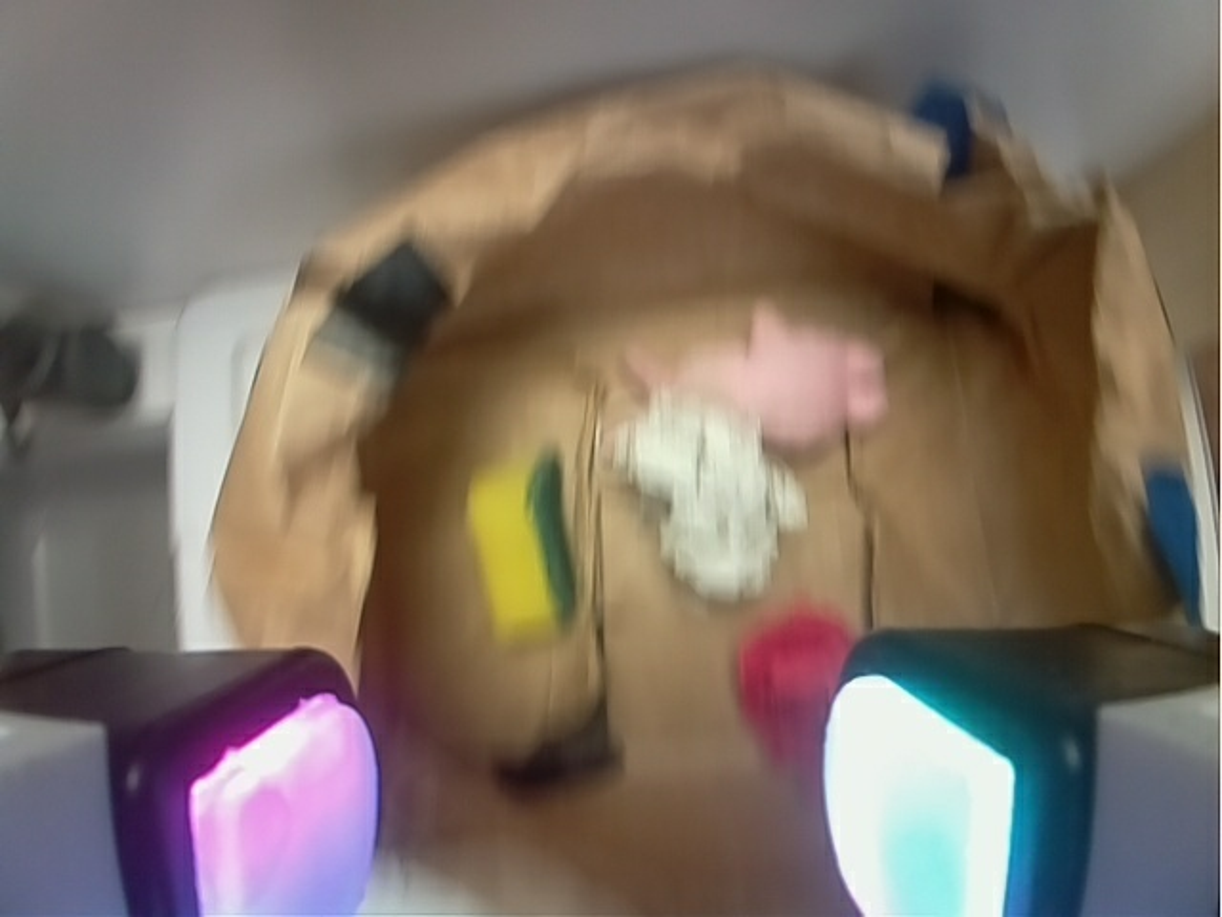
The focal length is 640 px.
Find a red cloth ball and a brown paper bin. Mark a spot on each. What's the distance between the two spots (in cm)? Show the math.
Red cloth ball: pixel (793, 663), depth: about 20.7 cm
Brown paper bin: pixel (287, 516), depth: about 14.7 cm
Offset across the image: about 14.9 cm
Depth offset = 20.7 - 14.7 = 6.0 cm
Total distance = sqrt(offset across the image^2 + depth offset^2) = sqrt(14.9^2 + 6.0^2) = 16.1 cm
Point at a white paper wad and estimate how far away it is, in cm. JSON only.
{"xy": [709, 491], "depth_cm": 19.2}
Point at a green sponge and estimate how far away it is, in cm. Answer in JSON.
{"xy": [522, 547], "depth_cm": 20.8}
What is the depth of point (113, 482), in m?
0.268
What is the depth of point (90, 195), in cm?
20.1
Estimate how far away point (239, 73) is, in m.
0.166
